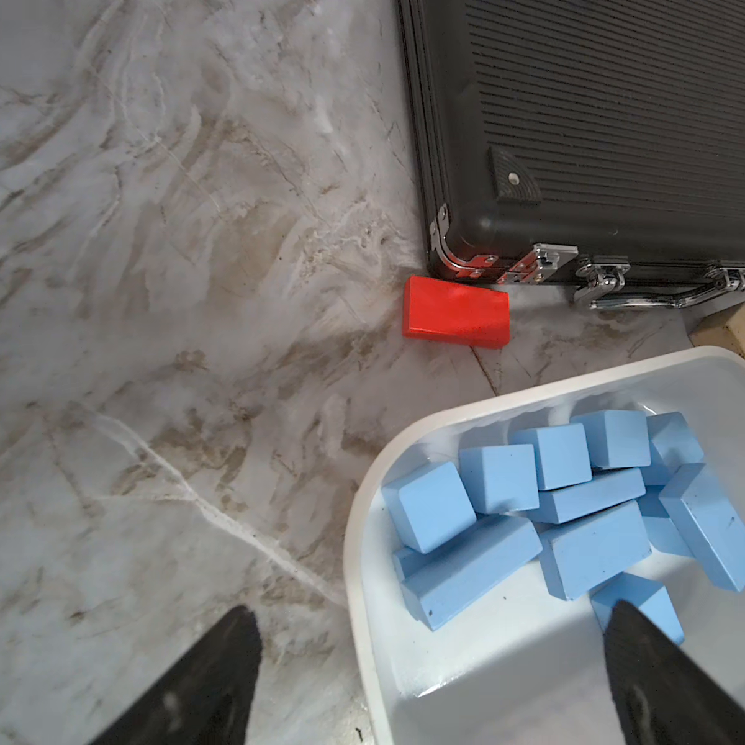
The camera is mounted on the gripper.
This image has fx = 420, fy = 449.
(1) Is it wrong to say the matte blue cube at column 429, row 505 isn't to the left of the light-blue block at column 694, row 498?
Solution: yes
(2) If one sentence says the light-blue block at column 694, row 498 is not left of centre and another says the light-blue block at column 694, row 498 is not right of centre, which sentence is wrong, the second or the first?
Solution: the second
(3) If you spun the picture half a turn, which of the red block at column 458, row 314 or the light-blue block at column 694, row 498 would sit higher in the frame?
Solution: the light-blue block
